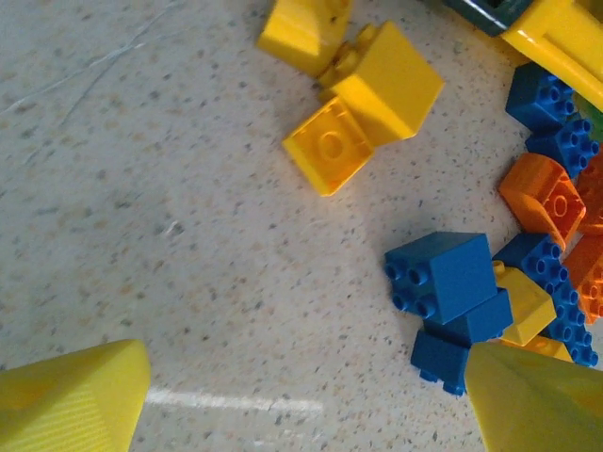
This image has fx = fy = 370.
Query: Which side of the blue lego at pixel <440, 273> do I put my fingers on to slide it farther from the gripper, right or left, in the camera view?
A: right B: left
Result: B
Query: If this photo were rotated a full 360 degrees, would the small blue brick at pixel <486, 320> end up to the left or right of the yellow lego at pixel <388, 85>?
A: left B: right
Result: B
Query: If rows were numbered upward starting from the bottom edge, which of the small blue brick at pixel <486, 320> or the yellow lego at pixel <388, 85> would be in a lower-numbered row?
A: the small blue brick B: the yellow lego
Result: A
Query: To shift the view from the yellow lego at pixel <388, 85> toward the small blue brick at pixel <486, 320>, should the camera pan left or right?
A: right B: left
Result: A
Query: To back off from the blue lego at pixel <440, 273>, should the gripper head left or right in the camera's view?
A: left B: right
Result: A
